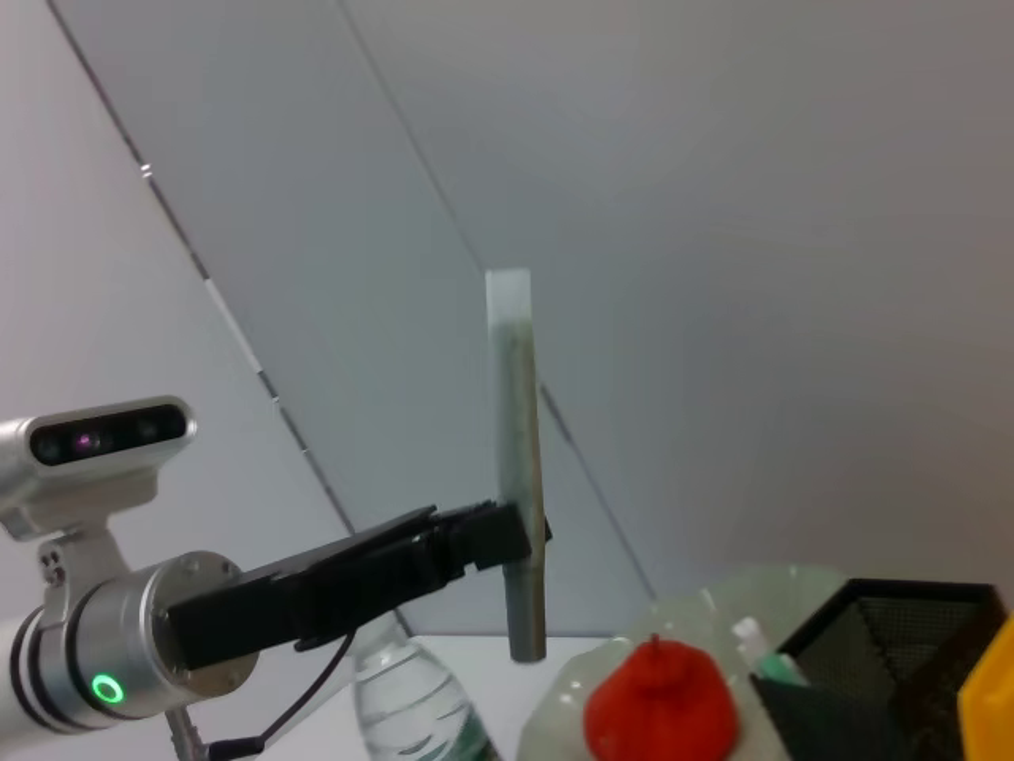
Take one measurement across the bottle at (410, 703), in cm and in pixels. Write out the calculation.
Real span: about 5.5 cm
Endpoints: (360, 729), (455, 680)
Apparent span = sqrt((455 - 360)^2 + (729 - 680)^2) = 107 px
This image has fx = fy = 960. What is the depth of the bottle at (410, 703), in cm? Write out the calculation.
Depth = focal length * real span / apparent span = 960 * 5.5 / 107 = 49.3 cm
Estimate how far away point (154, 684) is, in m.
0.35
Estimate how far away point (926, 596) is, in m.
0.39
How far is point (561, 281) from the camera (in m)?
0.61
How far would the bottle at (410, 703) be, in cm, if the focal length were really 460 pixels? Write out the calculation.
Depth = focal length * real span / apparent span = 460 * 5.5 / 107 = 23.6 cm
